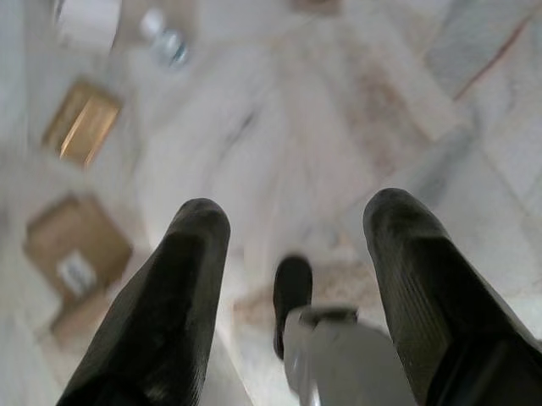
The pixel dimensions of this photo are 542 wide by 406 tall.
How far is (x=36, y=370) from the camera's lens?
0.641 m

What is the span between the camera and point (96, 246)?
2.072ft

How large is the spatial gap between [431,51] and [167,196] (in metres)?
0.570

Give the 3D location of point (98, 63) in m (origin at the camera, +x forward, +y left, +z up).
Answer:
(0.627, 0.325, 0.255)

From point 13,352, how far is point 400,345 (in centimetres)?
80.2

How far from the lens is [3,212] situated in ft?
2.077

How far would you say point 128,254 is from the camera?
0.637m

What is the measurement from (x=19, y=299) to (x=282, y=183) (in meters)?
0.535

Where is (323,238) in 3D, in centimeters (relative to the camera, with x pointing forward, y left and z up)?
(64.7, -9.0, -6.8)

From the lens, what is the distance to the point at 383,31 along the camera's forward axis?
2.131 ft

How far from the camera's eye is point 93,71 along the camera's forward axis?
62.8cm

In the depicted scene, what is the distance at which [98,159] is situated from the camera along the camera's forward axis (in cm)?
63.7

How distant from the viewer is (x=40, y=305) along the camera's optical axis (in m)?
0.636

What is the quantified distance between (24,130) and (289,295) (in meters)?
0.569

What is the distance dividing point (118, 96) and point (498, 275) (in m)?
0.791

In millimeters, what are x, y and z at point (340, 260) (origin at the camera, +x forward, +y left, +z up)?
(648, -122, -109)

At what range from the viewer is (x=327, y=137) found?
0.648 metres
